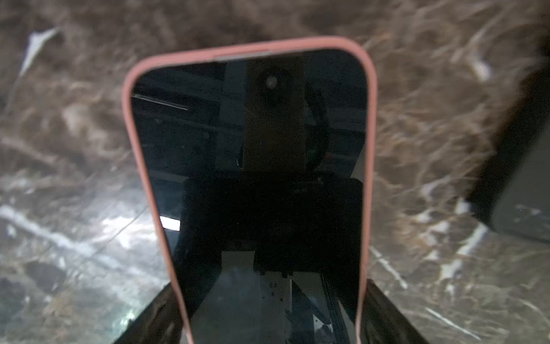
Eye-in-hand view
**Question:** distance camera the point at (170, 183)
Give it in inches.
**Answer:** 3.0 in

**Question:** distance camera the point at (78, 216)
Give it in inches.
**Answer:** 3.3 in

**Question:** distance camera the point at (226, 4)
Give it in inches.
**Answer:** 2.6 in

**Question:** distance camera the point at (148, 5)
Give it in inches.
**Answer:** 2.5 in

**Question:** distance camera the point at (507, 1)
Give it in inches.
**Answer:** 2.7 in

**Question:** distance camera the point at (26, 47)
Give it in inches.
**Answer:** 2.6 in

